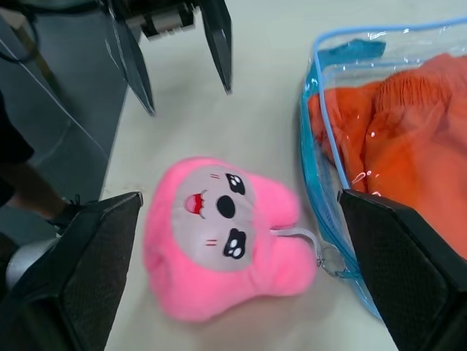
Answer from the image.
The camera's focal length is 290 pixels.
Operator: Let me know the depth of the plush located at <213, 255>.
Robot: About 5.1 inches.
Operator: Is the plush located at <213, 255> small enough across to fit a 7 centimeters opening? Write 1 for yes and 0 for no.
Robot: 0
